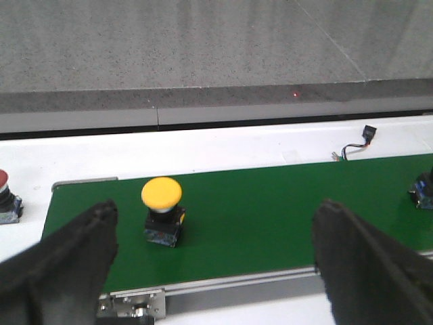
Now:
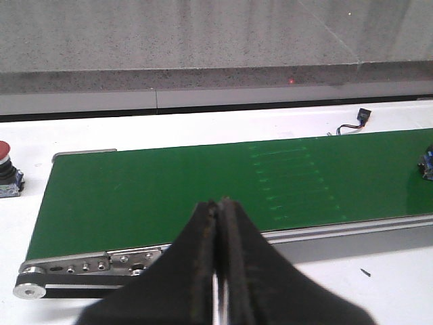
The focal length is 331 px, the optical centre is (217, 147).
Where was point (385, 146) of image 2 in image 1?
[393, 173]
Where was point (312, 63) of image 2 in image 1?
[317, 80]
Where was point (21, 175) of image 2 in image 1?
[19, 200]
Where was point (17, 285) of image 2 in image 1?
out of view
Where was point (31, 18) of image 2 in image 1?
[29, 30]
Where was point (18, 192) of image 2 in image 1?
[17, 218]
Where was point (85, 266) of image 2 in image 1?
hidden
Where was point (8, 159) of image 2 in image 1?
[6, 187]
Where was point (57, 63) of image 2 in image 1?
[55, 82]
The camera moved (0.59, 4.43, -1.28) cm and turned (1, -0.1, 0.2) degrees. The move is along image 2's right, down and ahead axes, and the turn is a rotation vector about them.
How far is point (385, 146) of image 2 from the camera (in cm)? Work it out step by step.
In image 1: (393, 173)
Lens distortion: small
Without the rotation = (393, 173) rotated by (-1, 0.1, -0.2) degrees = (394, 178)
Disparity in y = 178 − 146 = 32 px
Pixels from centre = 178 − 147 = 31 px
Depth = (focal length × move down − pixels from centre × move ahead) / disparity = (331 × 4.43 − 31 × (-1.28)) / 32 = (1466.33 − (-39.68)) / 32 = 1506.01 / 32 = 47.1 cm
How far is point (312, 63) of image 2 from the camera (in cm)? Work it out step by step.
In image 1: (317, 80)
Lens distortion: small
Without the rotation = (317, 80) rotated by (-1, 0.1, -0.2) degrees = (317, 86)
Disparity in y = 86 − 63 = 23 px
Pixels from centre = 86 − 147 = -61 px
Depth = (focal length × move down − pixels from centre × move ahead) / disparity = (331 × 4.43 − (-61) × (-1.28)) / 23 = (1466.33 − 78.08) / 23 = 1388.25 / 23 = 60.4 cm
